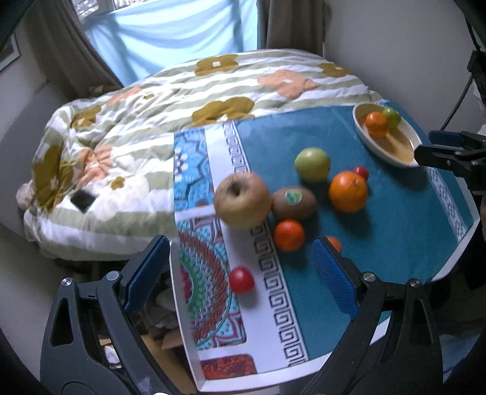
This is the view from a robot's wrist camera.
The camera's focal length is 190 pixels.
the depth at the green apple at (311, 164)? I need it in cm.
25.1cm

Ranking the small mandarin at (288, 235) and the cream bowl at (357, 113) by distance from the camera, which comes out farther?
the cream bowl

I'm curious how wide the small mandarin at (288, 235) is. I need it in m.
0.039m

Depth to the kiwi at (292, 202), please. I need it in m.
0.226m

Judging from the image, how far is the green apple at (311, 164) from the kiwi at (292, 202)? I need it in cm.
6.7cm

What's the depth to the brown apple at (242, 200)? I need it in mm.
207mm

